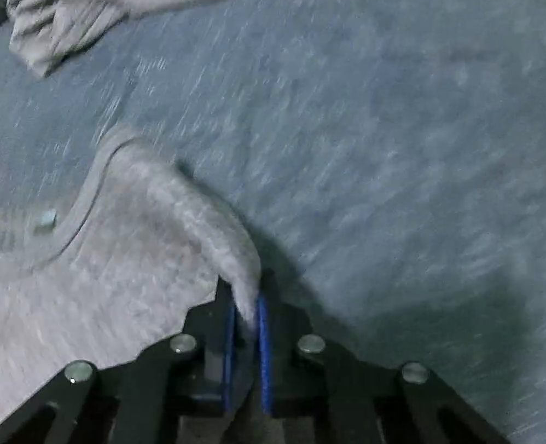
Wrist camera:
How far does the camera sit from the spot at pixel (92,184)?
A: 18.6 centimeters B: 27.9 centimeters
-> A: 18.6 centimeters
How far does the camera sit from the spot at pixel (240,135)?
A: 20.5 centimeters B: 60.2 centimeters C: 29.4 centimeters D: 42.0 centimeters
-> A: 20.5 centimeters
How far does the camera sit from the spot at pixel (104,275)?
A: 7.2 centimeters B: 10.8 centimeters C: 4.7 centimeters D: 16.4 centimeters
-> D: 16.4 centimeters
How far does the camera sit from the spot at pixel (257,301)?
A: 37.8 centimeters B: 20.4 centimeters C: 11.0 centimeters
-> C: 11.0 centimeters
How far does the camera sit from the spot at pixel (436,73)?
A: 12.7 centimeters B: 20.6 centimeters
-> B: 20.6 centimeters
How far does the camera sit from the spot at pixel (52,317)?
A: 15.8 centimeters B: 9.3 centimeters C: 5.5 centimeters D: 26.7 centimeters
-> A: 15.8 centimeters
